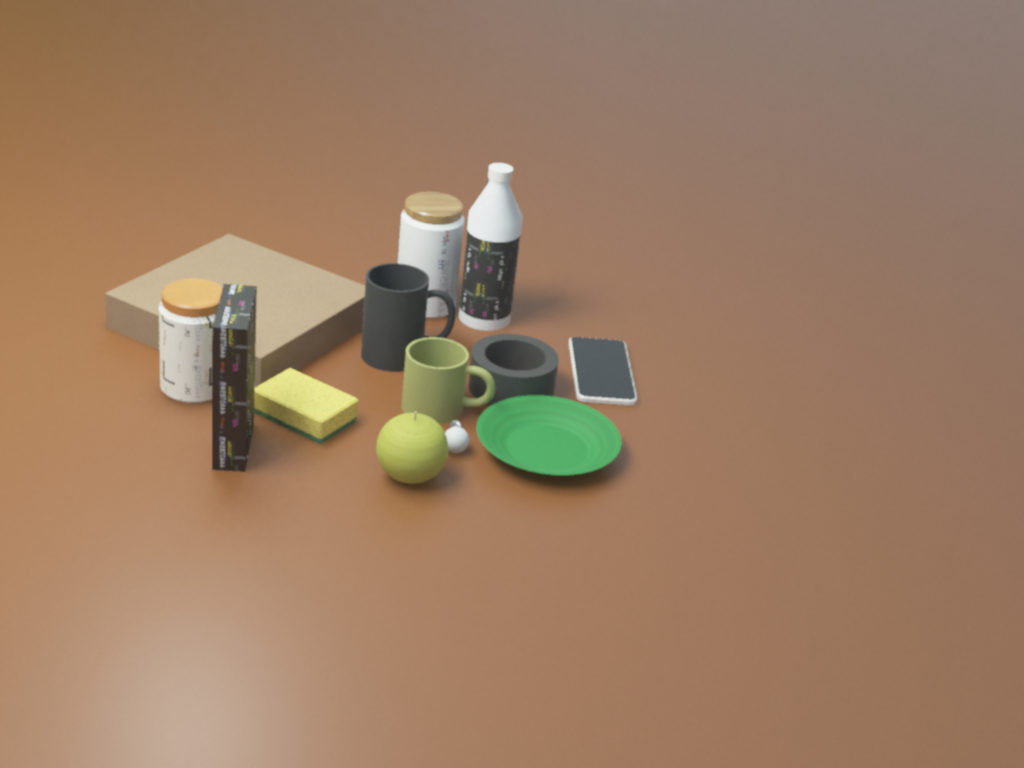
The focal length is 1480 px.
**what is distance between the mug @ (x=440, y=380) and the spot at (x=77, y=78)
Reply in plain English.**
Looks like 4.0 ft.

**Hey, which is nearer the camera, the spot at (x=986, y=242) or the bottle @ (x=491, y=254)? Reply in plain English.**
The bottle @ (x=491, y=254) is closest.

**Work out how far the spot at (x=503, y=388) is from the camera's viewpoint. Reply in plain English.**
Depth: 5.8 ft.

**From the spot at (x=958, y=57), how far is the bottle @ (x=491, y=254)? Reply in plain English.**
Around 5.9 ft.

